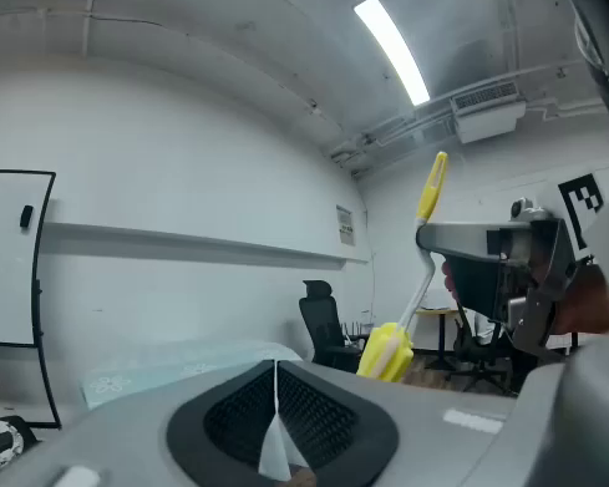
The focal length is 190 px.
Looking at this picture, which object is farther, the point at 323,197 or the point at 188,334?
the point at 323,197

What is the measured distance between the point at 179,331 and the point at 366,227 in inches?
133.99

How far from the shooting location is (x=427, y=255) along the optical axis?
18.1 cm

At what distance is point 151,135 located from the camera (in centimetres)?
112.0

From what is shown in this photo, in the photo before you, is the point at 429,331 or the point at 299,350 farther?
the point at 429,331

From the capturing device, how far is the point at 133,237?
104.7 cm

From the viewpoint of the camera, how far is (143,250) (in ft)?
3.55

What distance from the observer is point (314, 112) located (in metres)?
2.11

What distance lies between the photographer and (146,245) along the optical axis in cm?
110.3

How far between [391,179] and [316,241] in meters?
2.13

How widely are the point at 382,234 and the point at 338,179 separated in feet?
4.10

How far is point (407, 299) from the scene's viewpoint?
2.86 m

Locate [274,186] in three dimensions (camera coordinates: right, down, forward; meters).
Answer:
(-0.315, -0.631, 2.019)

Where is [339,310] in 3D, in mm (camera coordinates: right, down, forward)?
(530, 977, 2655)

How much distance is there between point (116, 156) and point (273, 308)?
1890mm

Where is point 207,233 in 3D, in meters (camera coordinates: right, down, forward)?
(-0.744, -0.092, 1.339)

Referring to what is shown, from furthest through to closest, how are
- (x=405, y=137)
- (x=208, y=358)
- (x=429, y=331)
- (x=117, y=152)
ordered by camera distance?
(x=405, y=137) > (x=429, y=331) > (x=117, y=152) > (x=208, y=358)

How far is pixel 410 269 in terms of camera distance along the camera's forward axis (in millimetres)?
2939

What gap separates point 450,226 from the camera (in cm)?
15.3

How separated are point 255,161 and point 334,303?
1700 millimetres

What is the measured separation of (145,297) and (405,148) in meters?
4.20

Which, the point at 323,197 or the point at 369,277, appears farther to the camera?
the point at 369,277

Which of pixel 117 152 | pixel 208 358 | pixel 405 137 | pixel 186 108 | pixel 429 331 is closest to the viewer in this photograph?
pixel 208 358
